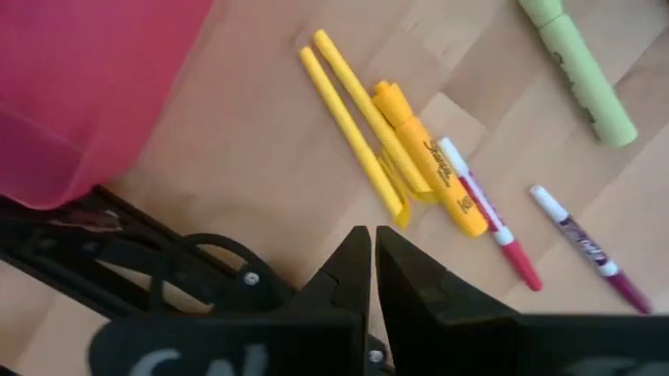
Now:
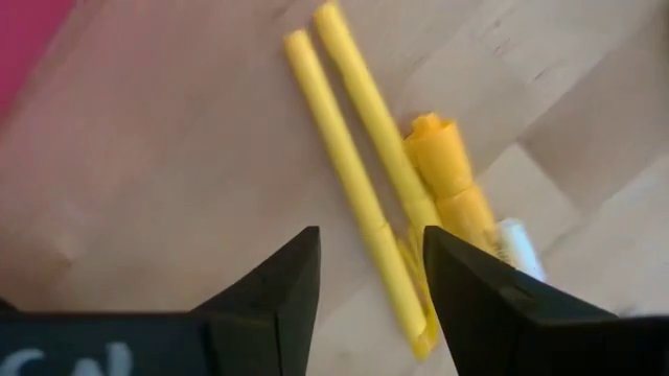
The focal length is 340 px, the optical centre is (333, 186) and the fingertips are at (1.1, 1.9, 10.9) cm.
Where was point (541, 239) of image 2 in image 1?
[465, 148]
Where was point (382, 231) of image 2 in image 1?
[365, 151]
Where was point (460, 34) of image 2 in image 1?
[395, 34]
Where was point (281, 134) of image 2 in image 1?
[302, 104]
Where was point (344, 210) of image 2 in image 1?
[343, 143]
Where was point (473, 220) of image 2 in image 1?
[416, 138]
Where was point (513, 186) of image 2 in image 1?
[442, 117]
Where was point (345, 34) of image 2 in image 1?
[331, 46]
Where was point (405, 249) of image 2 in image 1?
[383, 162]
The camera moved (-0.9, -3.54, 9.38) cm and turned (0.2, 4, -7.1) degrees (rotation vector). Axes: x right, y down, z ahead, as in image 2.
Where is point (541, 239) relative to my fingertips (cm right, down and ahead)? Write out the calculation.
Same point in image 1: (465, 148)
Lens distortion: small
Corrected for the turn = (465, 148) rotated by (-0.2, -4, 7.1) degrees = (442, 165)
Parallax in x = 442 - 541 = -99 px
Pixels from centre = 442 - 333 = 109 px
Depth = (focal length * move right - pixels from centre * move ahead) / parallax = (340 * (-0.9) - 109 * 9.38) / (-99) = (-306 - 1022.42) / (-99) = -1328.42 / (-99) = 13.4 cm
Right of the camera = (x - centre x) * depth / focal length = (541 - 333) * 13.4 / 340 = 8.2 cm
Down from the camera = (y - centre y) * depth / focal length = (239 - 186) * 13.4 / 340 = 2.1 cm
Offset = (right, down, depth) - fingertips = (8.2, 2.1, 13.4) - (1.1, 1.9, 10.9) = (7.1, 0.2, 2.5) cm
Between the fingers? no
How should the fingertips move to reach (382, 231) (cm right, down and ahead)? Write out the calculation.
Same point in image 1: (365, 151)
Lens distortion: small
Corrected for the turn = (365, 151) rotated by (-0.2, -4, 7.1) degrees = (345, 155)
Parallax in y = 155 - 231 = -76 px
Pixels from centre = 155 - 186 = -31 px
Depth = (focal length * move down - pixels from centre * move ahead) / parallax = (340 * (-3.54) - (-31) * 9.38) / (-76) = (-1203.6 - (-290.78)) / (-76) = -912.82 / (-76) = 12.0 cm
Right of the camera = (x - centre x) * depth / focal length = (382 - 333) * 12.0 / 340 = 1.7 cm
Down from the camera = (y - centre y) * depth / focal length = (231 - 186) * 12.0 / 340 = 1.6 cm
Offset = (right, down, depth) - fingertips = (1.7, 1.6, 12.0) - (1.1, 1.9, 10.9) = (0.6, -0.3, 1.1) cm
Between the fingers? maybe
